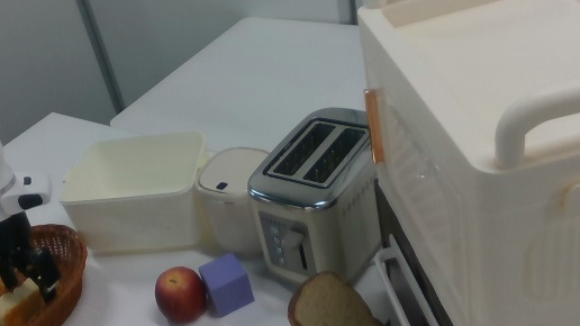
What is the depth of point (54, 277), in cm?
103.5
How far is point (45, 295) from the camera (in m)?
1.054
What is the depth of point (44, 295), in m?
1.052
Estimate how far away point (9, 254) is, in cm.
103.9
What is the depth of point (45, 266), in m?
1.017
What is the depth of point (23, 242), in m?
1.017
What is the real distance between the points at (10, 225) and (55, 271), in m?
0.101
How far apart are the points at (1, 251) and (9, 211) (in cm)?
7.0
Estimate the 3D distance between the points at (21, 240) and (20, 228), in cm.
1.7
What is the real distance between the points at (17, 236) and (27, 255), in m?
0.037
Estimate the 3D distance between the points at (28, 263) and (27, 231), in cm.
5.4
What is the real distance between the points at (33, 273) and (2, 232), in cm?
8.8
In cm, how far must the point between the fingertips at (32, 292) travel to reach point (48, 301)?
5.0
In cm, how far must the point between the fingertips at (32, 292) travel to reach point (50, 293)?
6.0
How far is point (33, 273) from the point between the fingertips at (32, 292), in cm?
7.6
